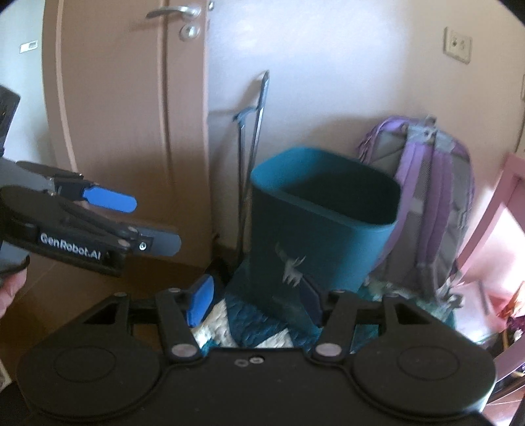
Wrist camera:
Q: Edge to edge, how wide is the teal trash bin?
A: 19.6 cm
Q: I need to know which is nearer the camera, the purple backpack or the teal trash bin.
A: the teal trash bin
